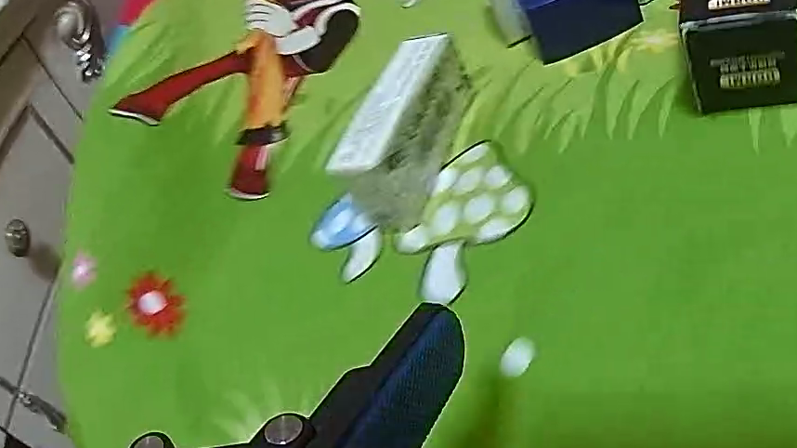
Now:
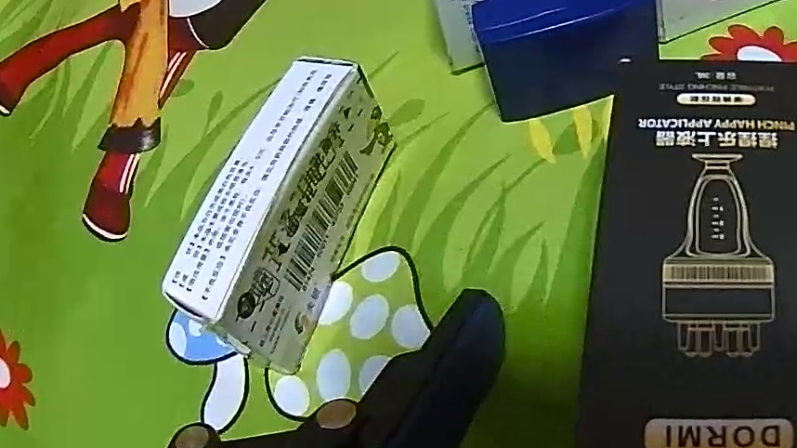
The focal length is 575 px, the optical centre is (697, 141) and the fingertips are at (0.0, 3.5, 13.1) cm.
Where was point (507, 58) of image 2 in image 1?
[544, 20]
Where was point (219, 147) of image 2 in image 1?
[340, 124]
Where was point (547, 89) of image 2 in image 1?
[572, 37]
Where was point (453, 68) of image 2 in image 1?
[508, 43]
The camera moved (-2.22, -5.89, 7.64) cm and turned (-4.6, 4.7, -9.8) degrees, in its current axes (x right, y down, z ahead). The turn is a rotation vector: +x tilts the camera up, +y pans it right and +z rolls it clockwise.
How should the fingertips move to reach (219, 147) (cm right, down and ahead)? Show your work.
In image 1: (340, 124)
Lens distortion: too large to triangulate
Depth ≈ 14.7 cm
Right of the camera ≈ -16.5 cm
Down from the camera ≈ 0.2 cm
Offset = (right, down, depth) - fingertips = (-16.5, 0.2, 14.7) - (0.0, 3.5, 13.1) = (-16.5, -3.3, 1.6) cm
Between the fingers? no
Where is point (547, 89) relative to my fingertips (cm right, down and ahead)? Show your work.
In image 1: (572, 37)
Lens distortion: small
Without the rotation = (572, 37) rotated by (4.6, -4.7, 9.8) degrees = (543, -39)
Disparity in y = -39 - 89 = -128 px
Pixels from centre = -39 - 141 = -180 px
Depth = (focal length * move down - pixels from centre * move ahead) / disparity = (575 * (-5.89) - (-180) * 7.64) / (-128) = (-3386.75 - (-1375.2)) / (-128) = -2011.55 / (-128) = 15.7 cm
Right of the camera = (x - centre x) * depth / focal length = (547 - 697) * 15.7 / 575 = -4.1 cm
Down from the camera = (y - centre y) * depth / focal length = (89 - 141) * 15.7 / 575 = -1.4 cm
Offset = (right, down, depth) - fingertips = (-4.1, -1.4, 15.7) - (0.0, 3.5, 13.1) = (-4.1, -4.9, 2.6) cm
Between the fingers? no
